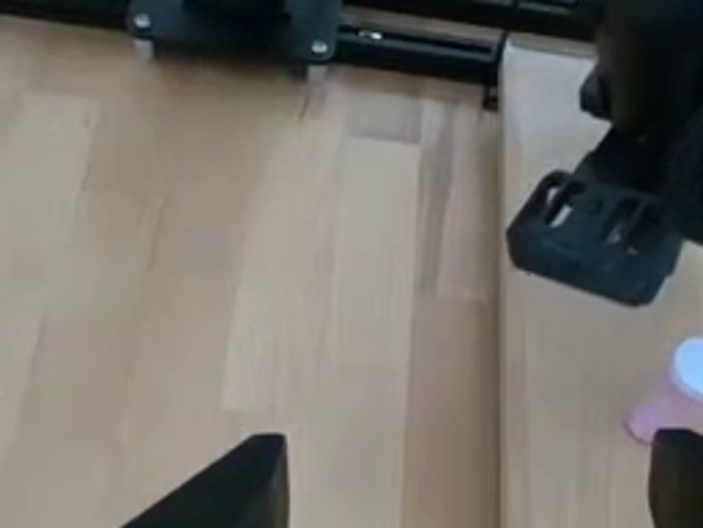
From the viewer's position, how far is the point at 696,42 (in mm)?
284

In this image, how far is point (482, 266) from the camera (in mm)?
502

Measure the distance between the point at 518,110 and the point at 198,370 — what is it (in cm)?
23.2

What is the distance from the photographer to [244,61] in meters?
0.571

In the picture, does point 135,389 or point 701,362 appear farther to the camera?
point 135,389

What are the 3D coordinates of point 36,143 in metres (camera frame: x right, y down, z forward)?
(-0.179, -0.068, 0.519)

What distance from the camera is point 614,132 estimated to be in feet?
1.085

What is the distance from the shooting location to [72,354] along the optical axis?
44.9cm

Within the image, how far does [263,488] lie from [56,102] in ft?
1.620

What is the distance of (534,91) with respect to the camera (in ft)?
1.705

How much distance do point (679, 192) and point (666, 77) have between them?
39 mm

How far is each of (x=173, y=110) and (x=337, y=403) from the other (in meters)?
0.214

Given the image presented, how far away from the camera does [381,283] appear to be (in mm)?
490

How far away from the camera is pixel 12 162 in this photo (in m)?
0.510

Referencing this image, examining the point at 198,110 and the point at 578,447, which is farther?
the point at 198,110

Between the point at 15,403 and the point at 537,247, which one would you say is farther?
the point at 15,403

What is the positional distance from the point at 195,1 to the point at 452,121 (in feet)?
0.569

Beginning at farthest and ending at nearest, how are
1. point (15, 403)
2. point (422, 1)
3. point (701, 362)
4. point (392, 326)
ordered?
point (422, 1) → point (392, 326) → point (15, 403) → point (701, 362)

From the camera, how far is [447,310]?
1.587 feet

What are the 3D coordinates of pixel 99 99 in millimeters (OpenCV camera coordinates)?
(-149, -97, 542)

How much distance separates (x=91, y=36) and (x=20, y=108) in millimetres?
70

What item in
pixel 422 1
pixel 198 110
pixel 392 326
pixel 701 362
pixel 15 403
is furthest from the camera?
pixel 422 1

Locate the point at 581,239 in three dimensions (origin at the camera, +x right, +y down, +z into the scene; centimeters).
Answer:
(7.8, -0.8, 29.7)
